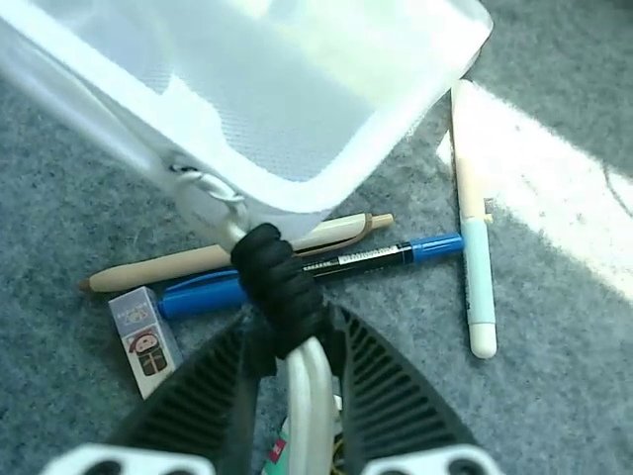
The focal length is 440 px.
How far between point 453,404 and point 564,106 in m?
0.171

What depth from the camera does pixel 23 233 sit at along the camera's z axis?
20.5 centimetres

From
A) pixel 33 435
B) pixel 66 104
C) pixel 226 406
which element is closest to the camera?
pixel 226 406

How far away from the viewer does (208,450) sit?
0.257 feet

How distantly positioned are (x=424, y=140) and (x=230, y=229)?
148 mm

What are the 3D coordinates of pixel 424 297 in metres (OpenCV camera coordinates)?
(0.046, 0.028, 0.212)

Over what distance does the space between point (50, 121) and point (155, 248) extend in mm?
85

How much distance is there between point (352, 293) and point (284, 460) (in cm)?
7.6

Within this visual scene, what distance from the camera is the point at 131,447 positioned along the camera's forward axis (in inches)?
2.93

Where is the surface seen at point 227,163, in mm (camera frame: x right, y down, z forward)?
(-25, -19, 112)

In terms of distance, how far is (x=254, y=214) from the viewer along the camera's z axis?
11.8cm

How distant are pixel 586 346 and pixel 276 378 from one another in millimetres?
145

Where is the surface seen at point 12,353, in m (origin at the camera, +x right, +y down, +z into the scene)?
(-0.135, 0.049, 0.190)

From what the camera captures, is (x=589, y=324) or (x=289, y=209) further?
(x=589, y=324)

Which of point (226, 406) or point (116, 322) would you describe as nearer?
point (226, 406)

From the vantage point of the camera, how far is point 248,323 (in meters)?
0.115

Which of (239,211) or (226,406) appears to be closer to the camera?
(226,406)

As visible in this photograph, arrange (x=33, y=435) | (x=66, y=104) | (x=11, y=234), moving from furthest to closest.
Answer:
(x=11, y=234) → (x=33, y=435) → (x=66, y=104)

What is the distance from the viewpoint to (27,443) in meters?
0.182

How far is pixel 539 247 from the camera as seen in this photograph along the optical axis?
0.223 m

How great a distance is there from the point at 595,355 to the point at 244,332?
180mm

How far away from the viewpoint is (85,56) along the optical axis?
106 millimetres

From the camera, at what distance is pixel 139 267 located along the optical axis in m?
0.197
